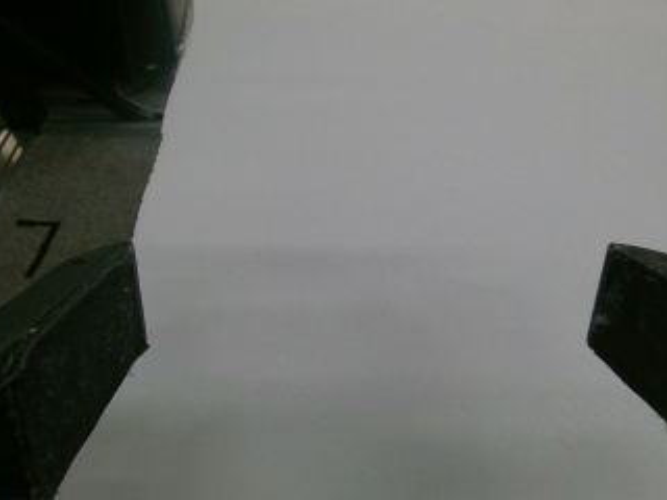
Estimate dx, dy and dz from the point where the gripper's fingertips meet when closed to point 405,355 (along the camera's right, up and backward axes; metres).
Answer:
(0.020, -0.036, -0.054)

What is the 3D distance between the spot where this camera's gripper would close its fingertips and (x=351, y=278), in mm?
76

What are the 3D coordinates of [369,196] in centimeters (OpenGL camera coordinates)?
(1.7, 2.5, -21.8)

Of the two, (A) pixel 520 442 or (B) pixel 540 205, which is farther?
(B) pixel 540 205

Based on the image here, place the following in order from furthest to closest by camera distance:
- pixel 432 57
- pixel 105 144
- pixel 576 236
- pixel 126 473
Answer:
1. pixel 105 144
2. pixel 432 57
3. pixel 576 236
4. pixel 126 473

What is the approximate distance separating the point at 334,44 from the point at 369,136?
10.4cm

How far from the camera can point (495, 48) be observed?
0.322 meters

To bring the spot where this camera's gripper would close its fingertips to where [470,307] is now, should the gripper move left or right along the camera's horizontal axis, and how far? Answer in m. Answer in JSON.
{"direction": "right", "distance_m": 0.048}

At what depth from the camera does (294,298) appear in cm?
17.9

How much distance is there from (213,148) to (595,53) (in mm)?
280

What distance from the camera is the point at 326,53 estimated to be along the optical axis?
303mm

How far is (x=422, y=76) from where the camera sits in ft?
0.961

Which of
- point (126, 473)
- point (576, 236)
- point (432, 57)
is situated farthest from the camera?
point (432, 57)

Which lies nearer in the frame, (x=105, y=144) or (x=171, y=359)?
(x=171, y=359)

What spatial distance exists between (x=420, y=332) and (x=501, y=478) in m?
0.054

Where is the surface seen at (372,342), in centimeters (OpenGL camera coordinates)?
(1.4, -3.4, -16.8)

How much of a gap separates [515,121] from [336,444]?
21.2cm

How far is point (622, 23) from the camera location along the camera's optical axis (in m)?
0.360

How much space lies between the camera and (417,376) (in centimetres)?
16.1

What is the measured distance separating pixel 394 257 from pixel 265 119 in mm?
115

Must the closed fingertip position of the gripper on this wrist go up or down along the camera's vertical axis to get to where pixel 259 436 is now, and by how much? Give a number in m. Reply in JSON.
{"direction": "down", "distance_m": 0.058}

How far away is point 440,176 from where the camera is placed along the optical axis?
0.231 metres

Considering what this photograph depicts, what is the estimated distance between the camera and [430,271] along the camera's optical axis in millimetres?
192

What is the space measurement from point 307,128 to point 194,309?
126 millimetres

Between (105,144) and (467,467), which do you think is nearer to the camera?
(467,467)

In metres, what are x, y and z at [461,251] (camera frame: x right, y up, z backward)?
(0.056, 0.000, -0.200)

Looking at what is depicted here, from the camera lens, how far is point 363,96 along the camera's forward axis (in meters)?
0.274
